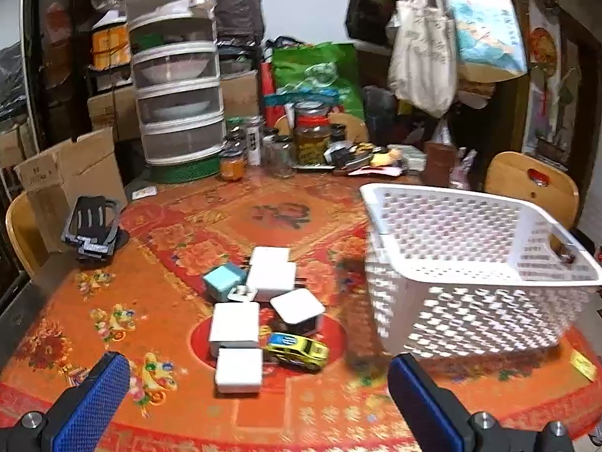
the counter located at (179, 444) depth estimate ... 0.241 m
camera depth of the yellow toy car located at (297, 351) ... 0.294 m
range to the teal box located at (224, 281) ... 0.388 m
